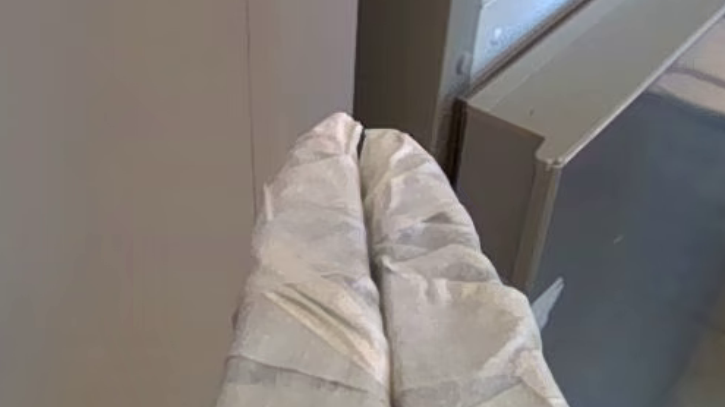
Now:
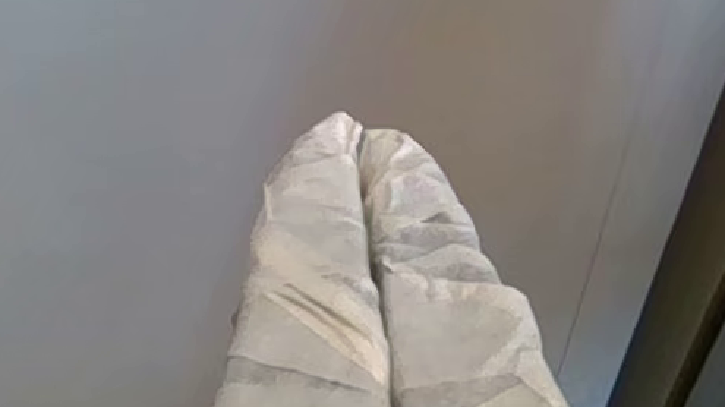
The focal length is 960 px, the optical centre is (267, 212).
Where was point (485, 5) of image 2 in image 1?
[50, 379]
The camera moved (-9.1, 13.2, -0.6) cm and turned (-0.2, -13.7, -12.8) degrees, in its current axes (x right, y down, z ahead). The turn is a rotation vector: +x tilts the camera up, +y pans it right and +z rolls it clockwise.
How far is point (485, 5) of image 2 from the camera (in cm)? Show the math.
Match in image 1: (50, 379)
Lens distortion: small
Without the rotation = (50, 379) rotated by (0.2, 13.7, 12.8) degrees = (251, 345)
Disparity in y = 345 - 5 = 340 px
Pixels from centre = 345 - 212 = 133 px
Depth = (focal length * move down - pixels from centre * move ahead) / disparity = (960 * 13.2 - 133 * (-0.6)) / 340 = (12672 - (-79.8)) / 340 = 12751.8 / 340 = 37.5 cm
